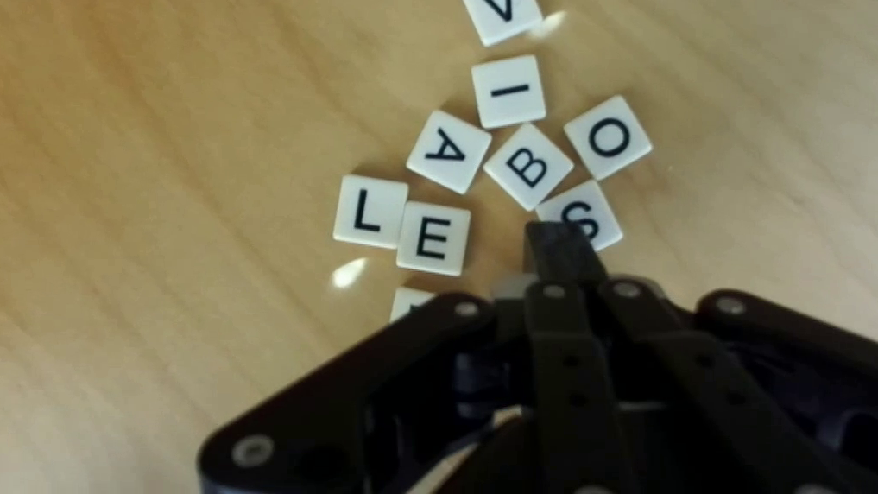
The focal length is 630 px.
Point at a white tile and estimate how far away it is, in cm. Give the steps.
Pixel: (529, 164)
Endpoints: (505, 190), (551, 142)
Size in pixels = sqrt((551 - 505)^2 + (190 - 142)^2) = 66 px
Actual size ≈ 1.9 cm
Depth = focal length * actual size / size in pixels = 630 * 1.9 / 66 = 18.1 cm
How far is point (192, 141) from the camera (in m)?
0.184
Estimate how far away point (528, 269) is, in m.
0.163
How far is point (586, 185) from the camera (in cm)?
17.8
